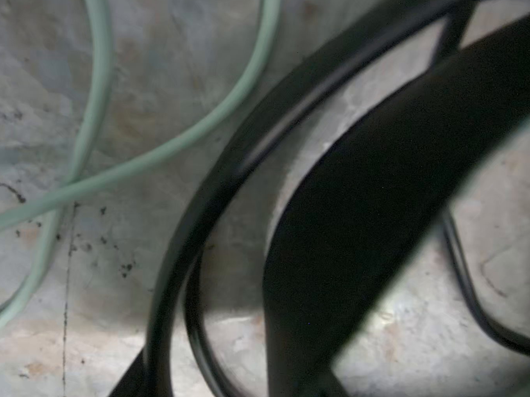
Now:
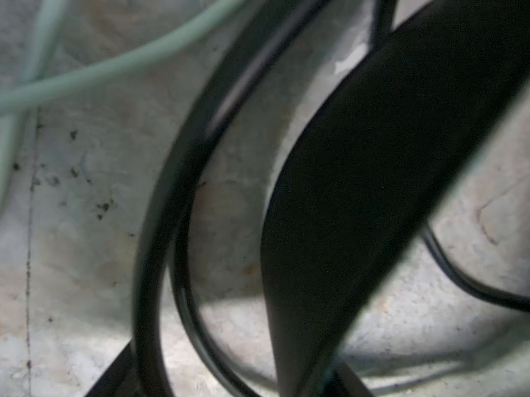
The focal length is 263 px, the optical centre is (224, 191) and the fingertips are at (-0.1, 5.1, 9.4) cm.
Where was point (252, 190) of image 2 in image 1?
[255, 250]
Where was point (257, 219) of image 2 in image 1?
[262, 275]
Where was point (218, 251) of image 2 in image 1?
[228, 303]
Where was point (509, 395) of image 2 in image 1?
out of view
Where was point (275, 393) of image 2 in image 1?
out of view
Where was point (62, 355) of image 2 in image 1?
[92, 393]
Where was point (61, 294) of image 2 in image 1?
[92, 339]
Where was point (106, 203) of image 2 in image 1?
[130, 264]
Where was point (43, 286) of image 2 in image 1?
[77, 333]
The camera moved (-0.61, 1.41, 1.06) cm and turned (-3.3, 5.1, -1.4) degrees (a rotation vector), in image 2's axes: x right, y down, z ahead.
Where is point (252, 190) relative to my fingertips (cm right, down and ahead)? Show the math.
Same point in image 1: (255, 250)
Lens distortion: small, but non-square pixels can throw off triangulation
Depth by eye ~ 7.9 cm
Right of the camera = (x - centre x) * depth / focal length = (252 - 224) * 7.9 / 263 = 0.8 cm
Down from the camera = (y - centre y) * depth / focal length = (190 - 191) * 7.9 / 263 = 0.0 cm
From the fingertips = (right, down, depth) - fingertips = (0.8, 0.0, 7.9) - (-0.1, 5.1, 9.4) = (0.9, -5.1, -1.5) cm
Between the fingers? no
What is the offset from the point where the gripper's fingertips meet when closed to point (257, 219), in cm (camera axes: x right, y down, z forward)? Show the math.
Same point in image 1: (262, 275)
Lens distortion: small, but non-square pixels can throw off triangulation
Depth by eye ~ 8.3 cm
Right of the camera = (x - centre x) * depth / focal length = (257 - 224) * 8.3 / 263 = 1.0 cm
Down from the camera = (y - centre y) * depth / focal length = (219 - 191) * 8.3 / 263 = 0.9 cm
From the fingertips = (right, down, depth) - fingertips = (1.0, 0.9, 8.3) - (-0.1, 5.1, 9.4) = (1.1, -4.2, -1.1) cm
Between the fingers? no
